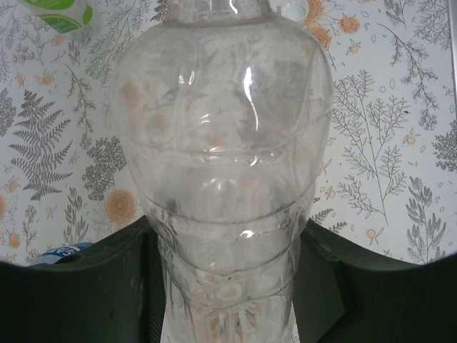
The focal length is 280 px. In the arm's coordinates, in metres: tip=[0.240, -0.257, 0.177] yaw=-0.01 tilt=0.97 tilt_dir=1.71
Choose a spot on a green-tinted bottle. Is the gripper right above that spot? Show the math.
Green-tinted bottle: at (61, 11)
Spot straight below the gripper: (260, 201)
Offset right in the image ~ -0.225 m
Offset up in the image ~ 0.220 m
Image right, in the arm's axes = (cos(yaw), sin(yaw)) = (cos(-0.01), sin(-0.01)) = (1.000, -0.010)
Image up, in the arm's axes = (-sin(yaw), cos(yaw)) = (0.010, 1.000)
Move = offset right * image right + offset up * image up = -0.225 * (1.000, -0.010) + 0.220 * (0.010, 1.000) = (-0.223, 0.222) m
Target = tip + move = (0.240, -0.257) + (-0.223, 0.222) = (0.017, -0.035) m
Distance to move = sqrt((-0.223)**2 + 0.222**2) = 0.315 m
Lined up (within 0.02 m)? 0.315 >= 0.02, so no
